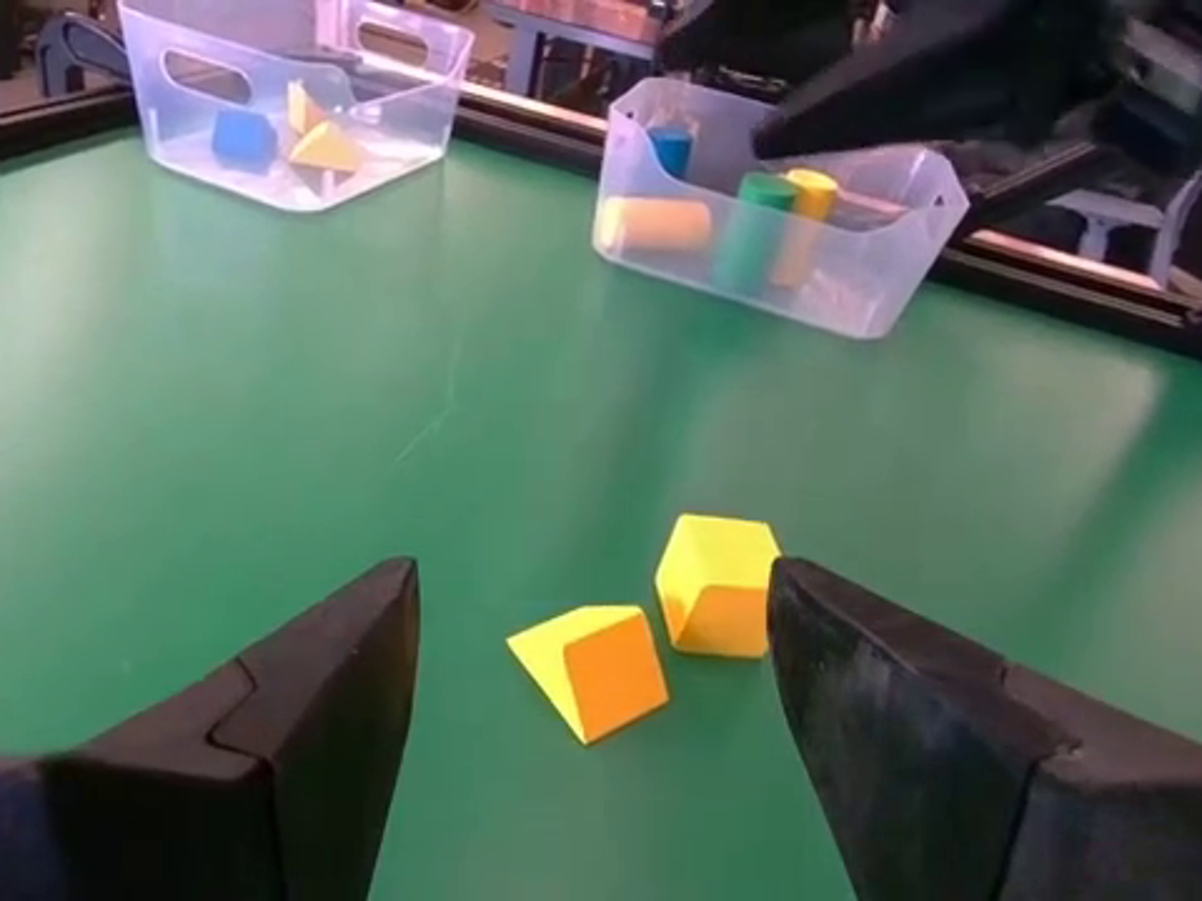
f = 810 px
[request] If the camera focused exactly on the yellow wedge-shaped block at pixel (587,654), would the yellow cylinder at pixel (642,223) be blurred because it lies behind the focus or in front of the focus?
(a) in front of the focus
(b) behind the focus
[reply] (b)
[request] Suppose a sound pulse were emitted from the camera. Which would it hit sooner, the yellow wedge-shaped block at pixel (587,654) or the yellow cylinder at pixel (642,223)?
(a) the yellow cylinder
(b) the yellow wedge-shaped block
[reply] (b)
